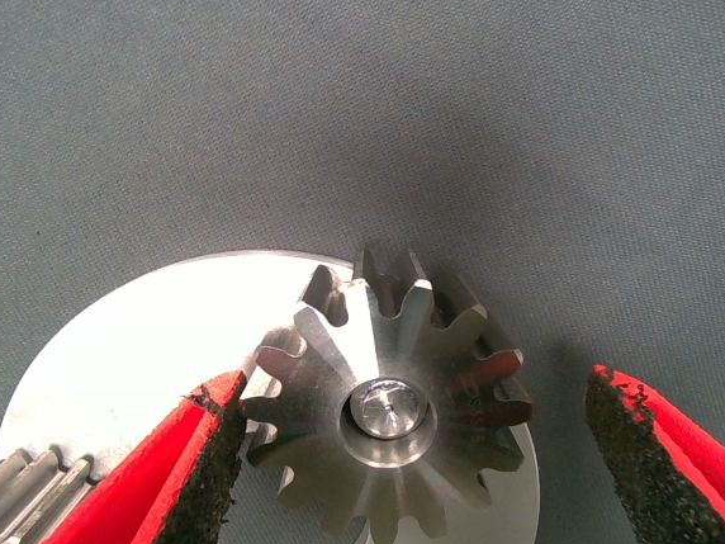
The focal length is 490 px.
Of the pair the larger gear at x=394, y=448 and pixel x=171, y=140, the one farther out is pixel x=171, y=140.
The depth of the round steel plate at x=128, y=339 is 112 mm.
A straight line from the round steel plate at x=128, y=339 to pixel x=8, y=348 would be 33 mm long.
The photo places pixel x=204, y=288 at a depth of 109 mm.
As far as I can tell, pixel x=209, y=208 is 111 mm from the camera.
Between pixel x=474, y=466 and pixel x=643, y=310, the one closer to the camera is pixel x=474, y=466.
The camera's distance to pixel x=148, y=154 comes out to 107 mm.
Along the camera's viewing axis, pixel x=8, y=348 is 119 mm out.
